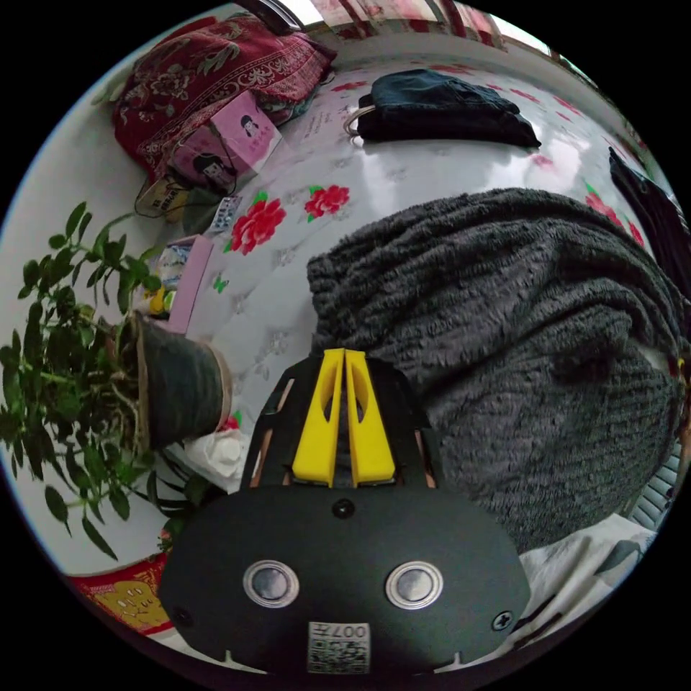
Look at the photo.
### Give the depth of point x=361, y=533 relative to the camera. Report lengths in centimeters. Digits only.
4.0

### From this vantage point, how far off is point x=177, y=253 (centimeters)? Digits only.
32.3

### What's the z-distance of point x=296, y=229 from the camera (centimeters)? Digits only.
27.3

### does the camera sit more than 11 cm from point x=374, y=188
yes

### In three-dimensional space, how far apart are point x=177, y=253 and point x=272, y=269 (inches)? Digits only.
11.4

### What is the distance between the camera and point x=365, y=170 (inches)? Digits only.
9.8

